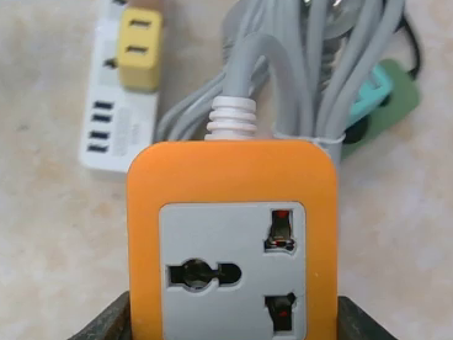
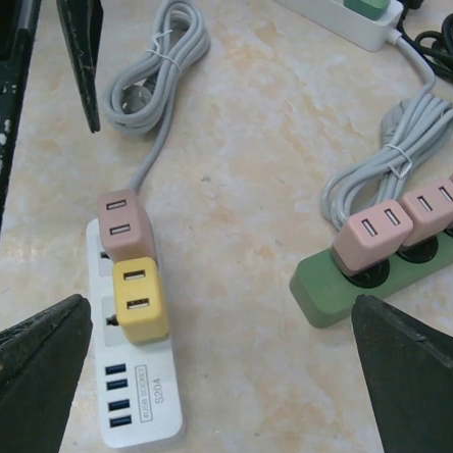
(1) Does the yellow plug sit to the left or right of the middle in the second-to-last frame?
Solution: left
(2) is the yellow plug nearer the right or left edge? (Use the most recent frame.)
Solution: left
